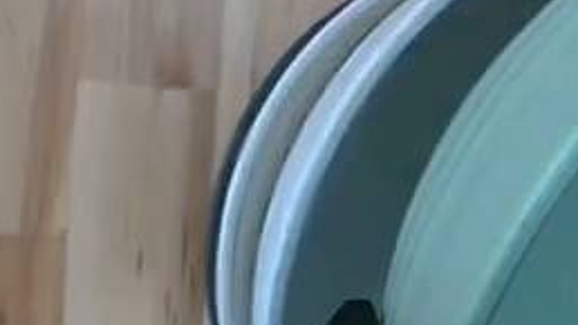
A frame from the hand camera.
Estimate how far from the lens the spot at (576, 317) is. Use centimetres.
12 centimetres
Estimate how far from the lens the spot at (7, 115) is. Use centimetres.
23 centimetres
Estimate how far from the lens the spot at (36, 209) is. Use centimetres.
23 centimetres
Estimate how far from the lens the spot at (276, 84) is. Use centimetres.
23 centimetres
Estimate how far from the lens the spot at (482, 214) is. Use centimetres.
8 centimetres
Estimate how far from the lens the spot at (301, 25) is. Use centimetres.
25 centimetres
Depth estimate for the spot at (90, 191), please. Use centimetres.
23 centimetres
